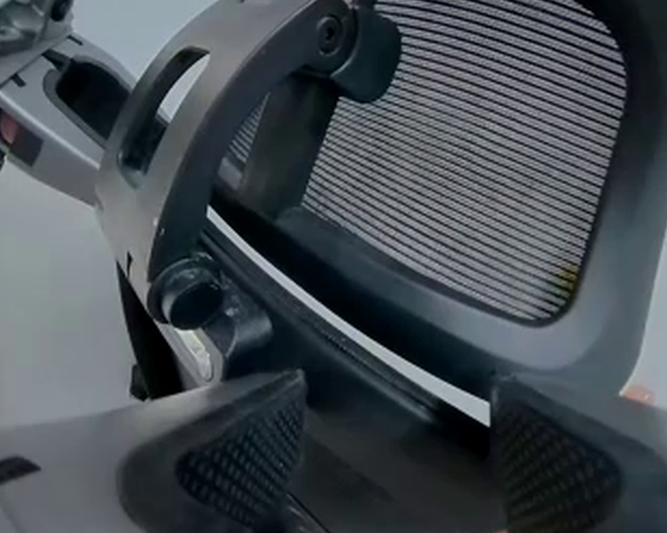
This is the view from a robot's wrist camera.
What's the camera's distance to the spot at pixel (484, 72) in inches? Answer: 3.5
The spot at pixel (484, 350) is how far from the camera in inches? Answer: 3.8
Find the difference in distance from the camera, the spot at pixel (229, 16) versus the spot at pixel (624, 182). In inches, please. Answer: 0.8
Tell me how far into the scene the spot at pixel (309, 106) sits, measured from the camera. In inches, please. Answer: 4.4
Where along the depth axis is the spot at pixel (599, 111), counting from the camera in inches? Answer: 3.0
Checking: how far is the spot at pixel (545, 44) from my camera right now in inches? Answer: 3.1
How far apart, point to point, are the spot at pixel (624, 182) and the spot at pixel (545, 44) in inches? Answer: 2.1
